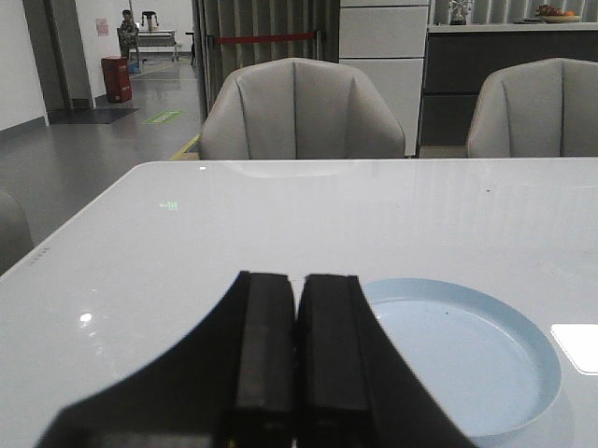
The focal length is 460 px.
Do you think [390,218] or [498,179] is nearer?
[390,218]

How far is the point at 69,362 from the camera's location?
38.0 centimetres

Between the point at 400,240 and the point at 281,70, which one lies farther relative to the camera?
the point at 281,70

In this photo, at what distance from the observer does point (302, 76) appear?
1.19 m

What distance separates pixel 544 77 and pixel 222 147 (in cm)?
76.3

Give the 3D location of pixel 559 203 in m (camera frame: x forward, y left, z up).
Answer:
(0.681, -0.383, 0.000)

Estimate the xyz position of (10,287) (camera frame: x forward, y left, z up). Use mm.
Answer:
(488, 305, -90)

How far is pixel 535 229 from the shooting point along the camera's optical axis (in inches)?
23.56

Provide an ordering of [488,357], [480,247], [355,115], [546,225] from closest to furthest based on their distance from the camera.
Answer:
[488,357]
[480,247]
[546,225]
[355,115]

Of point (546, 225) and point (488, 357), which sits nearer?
point (488, 357)

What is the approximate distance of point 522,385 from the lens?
347 mm

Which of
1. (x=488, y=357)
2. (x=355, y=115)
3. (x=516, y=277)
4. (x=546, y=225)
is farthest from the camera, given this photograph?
(x=355, y=115)

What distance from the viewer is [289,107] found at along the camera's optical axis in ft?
3.91

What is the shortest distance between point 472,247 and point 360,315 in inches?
19.65

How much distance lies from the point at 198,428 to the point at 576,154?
1.20 m

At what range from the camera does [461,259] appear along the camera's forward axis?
0.53m

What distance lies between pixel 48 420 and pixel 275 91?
3.162 feet

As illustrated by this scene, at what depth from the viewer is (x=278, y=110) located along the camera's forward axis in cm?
118.2

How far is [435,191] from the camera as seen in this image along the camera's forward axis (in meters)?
0.73

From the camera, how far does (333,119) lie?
3.846 feet

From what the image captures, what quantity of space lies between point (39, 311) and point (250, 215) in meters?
0.29

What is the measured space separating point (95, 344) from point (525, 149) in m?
0.99

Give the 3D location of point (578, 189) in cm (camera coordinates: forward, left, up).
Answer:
(73.4, -44.3, 2.3)
